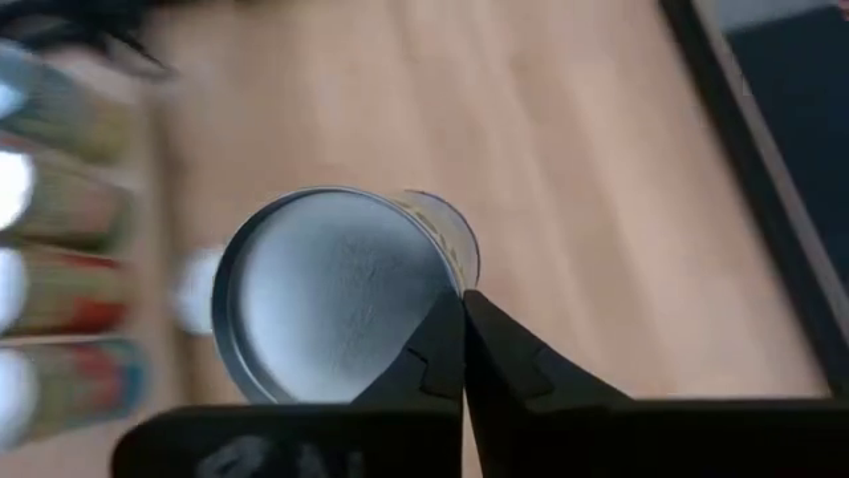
- Distance between end-effector fingertips and the pineapple-labelled can seen at 72,384 in cm?
- 33.1 centimeters
